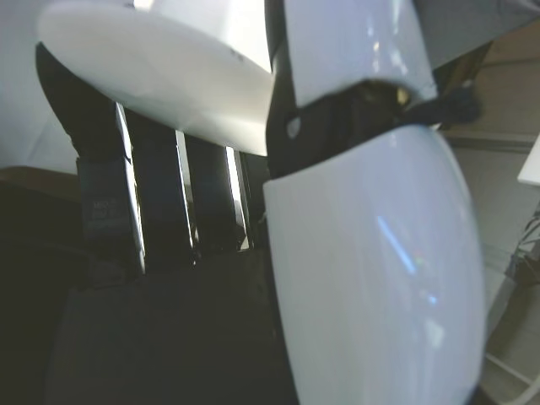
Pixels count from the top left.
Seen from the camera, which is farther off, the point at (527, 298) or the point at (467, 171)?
the point at (467, 171)
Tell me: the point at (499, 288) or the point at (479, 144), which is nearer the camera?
the point at (499, 288)
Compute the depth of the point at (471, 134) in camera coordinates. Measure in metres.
1.47 m
